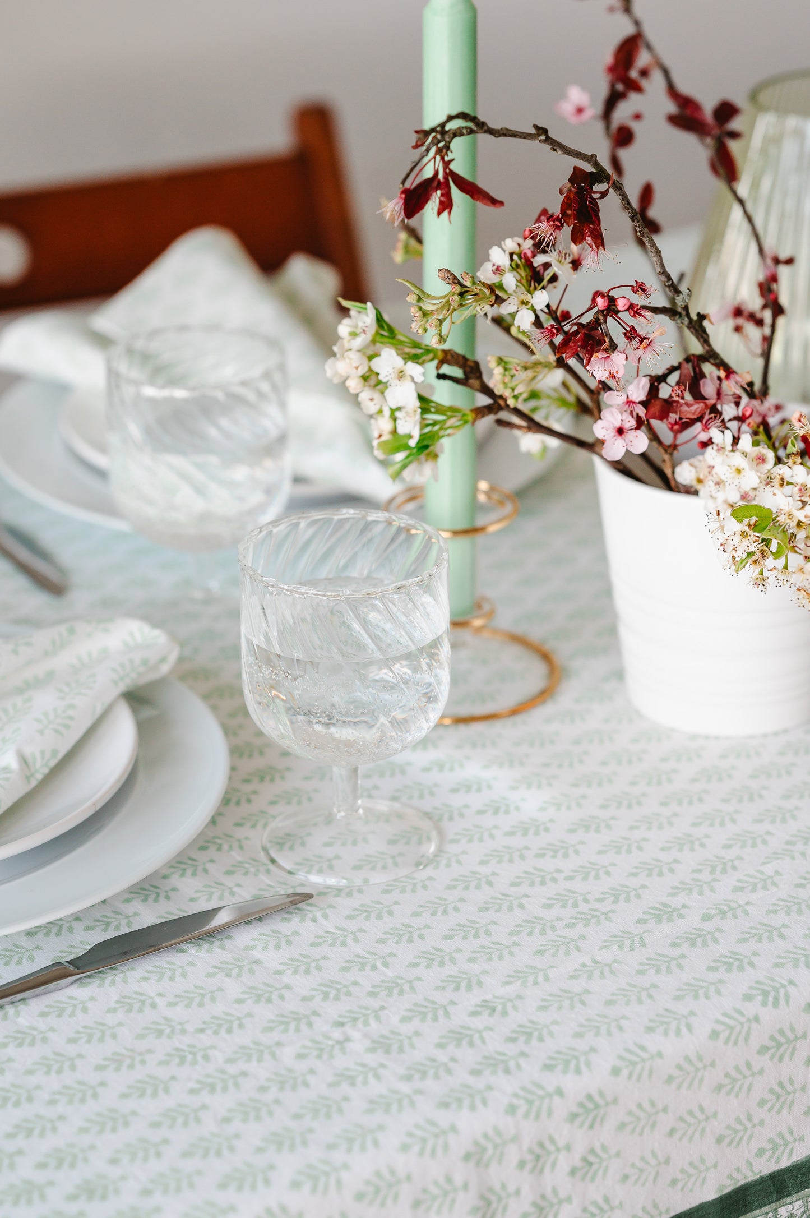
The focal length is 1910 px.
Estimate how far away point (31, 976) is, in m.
0.628
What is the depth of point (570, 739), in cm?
76.8
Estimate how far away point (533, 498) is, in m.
0.975
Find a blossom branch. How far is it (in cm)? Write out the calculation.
Location: (514, 411)
Opposite edges: (436, 362), (667, 489)
Size in the image = sqrt((667 - 436)^2 + (489 - 362)^2) = 264 px
Physical size: about 9.9 cm
Distance = focal length * physical size / size in the image = 1910 * 9.9 / 264 = 71.6 cm
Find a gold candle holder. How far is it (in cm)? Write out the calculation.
Location: (484, 600)
Opposite edges: (420, 486), (520, 713)
Size in the image = sqrt((520 - 420)^2 + (713 - 486)^2) = 248 px
Physical size: about 10.9 cm
Distance = focal length * physical size / size in the image = 1910 * 10.9 / 248 = 83.9 cm
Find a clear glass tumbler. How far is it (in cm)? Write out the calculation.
Location: (345, 677)
Opposite edges: (341, 509), (352, 882)
Size in the image = sqrt((352 - 341)^2 + (882 - 509)^2) = 373 px
Physical size: about 13.0 cm
Distance = focal length * physical size / size in the image = 1910 * 13.0 / 373 = 66.6 cm
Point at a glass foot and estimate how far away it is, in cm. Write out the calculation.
Location: (352, 844)
Opposite edges: (262, 848), (439, 839)
Size in the image = sqrt((439 - 262)^2 + (848 - 839)^2) = 177 px
Physical size: about 6.5 cm
Distance = focal length * physical size / size in the image = 1910 * 6.5 / 177 = 70.1 cm
